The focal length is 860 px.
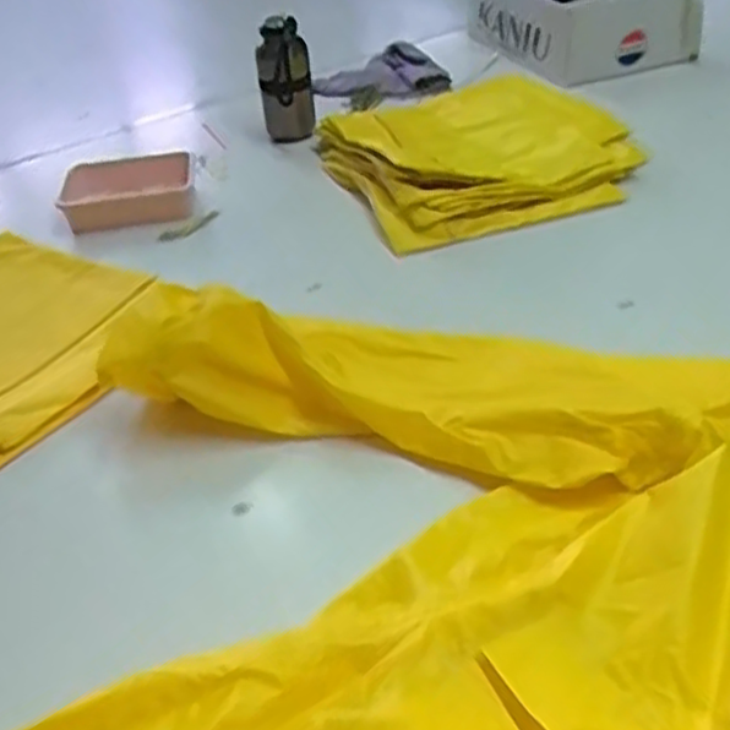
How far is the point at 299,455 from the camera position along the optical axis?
0.749 meters

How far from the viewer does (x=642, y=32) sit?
137.5cm

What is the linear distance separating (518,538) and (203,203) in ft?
2.142

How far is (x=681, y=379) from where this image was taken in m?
0.695

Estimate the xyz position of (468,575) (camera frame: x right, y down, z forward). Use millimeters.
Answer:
(73, 148, 611)

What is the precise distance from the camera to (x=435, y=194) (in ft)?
3.377

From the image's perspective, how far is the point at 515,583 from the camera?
1.923ft

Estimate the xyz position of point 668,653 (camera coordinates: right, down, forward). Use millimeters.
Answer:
(189, 180, 542)

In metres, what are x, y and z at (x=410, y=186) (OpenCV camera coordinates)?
(0.056, -0.216, 1.041)

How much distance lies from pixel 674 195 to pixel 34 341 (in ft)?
2.574

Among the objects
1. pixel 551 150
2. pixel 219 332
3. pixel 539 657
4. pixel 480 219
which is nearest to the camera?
pixel 539 657

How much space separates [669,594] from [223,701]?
29.1 cm

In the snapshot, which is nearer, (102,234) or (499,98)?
(102,234)

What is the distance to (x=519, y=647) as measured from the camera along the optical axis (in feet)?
1.808

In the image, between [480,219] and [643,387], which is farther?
[480,219]

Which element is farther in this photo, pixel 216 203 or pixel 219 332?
pixel 216 203

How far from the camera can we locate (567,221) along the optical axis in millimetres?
1054

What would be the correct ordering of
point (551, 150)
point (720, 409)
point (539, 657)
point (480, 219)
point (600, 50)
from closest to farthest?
point (539, 657) < point (720, 409) < point (480, 219) < point (551, 150) < point (600, 50)

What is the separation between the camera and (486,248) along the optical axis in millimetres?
1025

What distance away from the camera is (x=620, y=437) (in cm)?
65.2

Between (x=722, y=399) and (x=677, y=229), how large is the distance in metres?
0.452

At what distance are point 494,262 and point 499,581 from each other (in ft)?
1.667

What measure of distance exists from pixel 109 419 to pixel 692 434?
49.3cm
